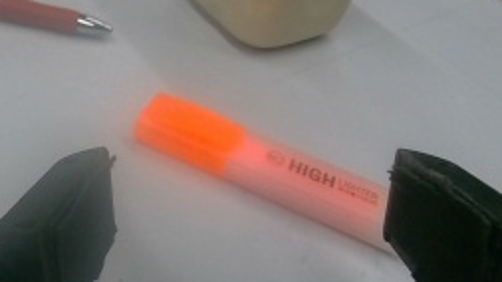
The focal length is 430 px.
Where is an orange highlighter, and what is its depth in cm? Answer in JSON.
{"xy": [262, 169], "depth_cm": 16.7}
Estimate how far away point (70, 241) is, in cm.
7.4
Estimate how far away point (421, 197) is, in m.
0.09
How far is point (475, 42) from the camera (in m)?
0.31
